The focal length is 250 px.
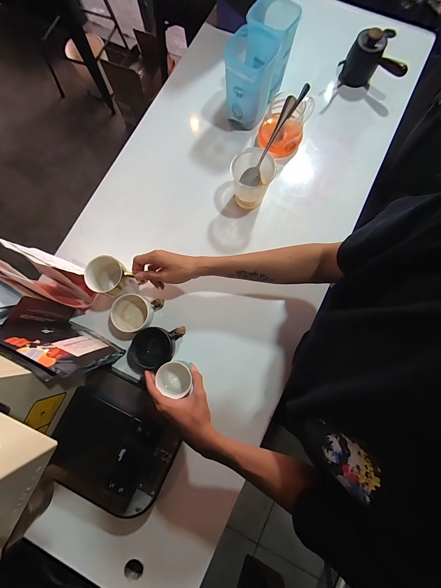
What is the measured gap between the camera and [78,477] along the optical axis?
0.448m

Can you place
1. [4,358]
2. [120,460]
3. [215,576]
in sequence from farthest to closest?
[215,576] > [120,460] > [4,358]

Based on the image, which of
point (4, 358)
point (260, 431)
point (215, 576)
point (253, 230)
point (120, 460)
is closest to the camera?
point (4, 358)

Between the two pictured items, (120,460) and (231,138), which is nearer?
(120,460)

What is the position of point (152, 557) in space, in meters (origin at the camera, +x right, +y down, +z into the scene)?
(-0.124, 0.479, 0.461)

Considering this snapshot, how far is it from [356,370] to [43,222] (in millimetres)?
1790

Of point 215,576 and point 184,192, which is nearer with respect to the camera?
point 184,192

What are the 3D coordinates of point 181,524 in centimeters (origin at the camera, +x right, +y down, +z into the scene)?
(-7.2, 42.3, 46.5)

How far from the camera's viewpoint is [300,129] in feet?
1.868

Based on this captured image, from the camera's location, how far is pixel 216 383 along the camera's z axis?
1.695 feet

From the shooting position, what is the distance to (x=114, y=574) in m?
0.451

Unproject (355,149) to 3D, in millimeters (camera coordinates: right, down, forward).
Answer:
(328, -350, 616)

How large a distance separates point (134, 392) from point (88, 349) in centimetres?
12.5

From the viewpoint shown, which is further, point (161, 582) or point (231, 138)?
point (231, 138)

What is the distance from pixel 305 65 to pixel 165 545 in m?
1.441

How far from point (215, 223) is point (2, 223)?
158.5 centimetres

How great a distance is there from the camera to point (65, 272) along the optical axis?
1.439 ft

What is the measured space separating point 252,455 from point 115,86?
186.6cm

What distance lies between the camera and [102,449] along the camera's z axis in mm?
442

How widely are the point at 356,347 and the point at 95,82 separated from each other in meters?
1.946

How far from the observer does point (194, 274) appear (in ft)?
1.543

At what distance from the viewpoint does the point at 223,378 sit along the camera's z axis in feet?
1.707

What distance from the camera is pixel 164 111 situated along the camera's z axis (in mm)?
634
